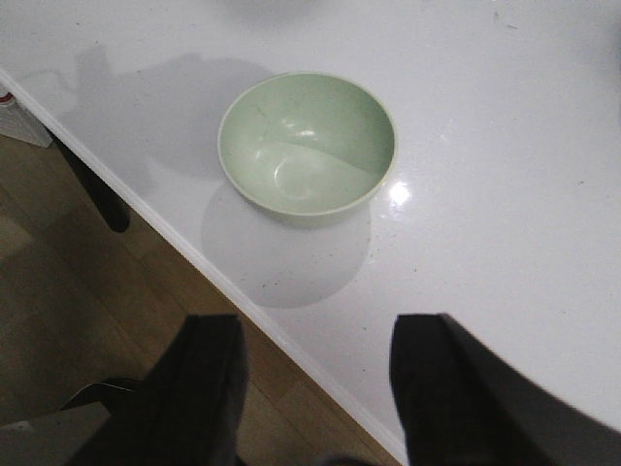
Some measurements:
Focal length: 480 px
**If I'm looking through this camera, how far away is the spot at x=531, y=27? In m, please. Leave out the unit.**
0.500

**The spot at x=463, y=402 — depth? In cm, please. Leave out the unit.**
8.4

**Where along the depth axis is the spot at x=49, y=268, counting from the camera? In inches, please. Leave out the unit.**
47.4

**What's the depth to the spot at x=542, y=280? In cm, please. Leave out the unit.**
36.5

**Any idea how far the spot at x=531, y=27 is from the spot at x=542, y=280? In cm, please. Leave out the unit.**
28.6

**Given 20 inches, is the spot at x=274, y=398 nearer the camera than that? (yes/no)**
No

